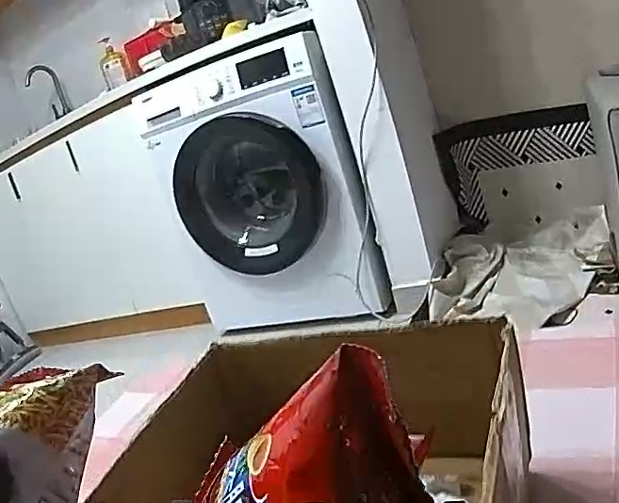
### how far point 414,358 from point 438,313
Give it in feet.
4

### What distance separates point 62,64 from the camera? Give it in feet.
9

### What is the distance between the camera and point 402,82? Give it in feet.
6

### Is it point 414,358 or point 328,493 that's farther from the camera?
point 414,358

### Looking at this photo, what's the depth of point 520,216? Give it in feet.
7

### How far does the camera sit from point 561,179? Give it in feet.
7

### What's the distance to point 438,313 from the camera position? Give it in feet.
5

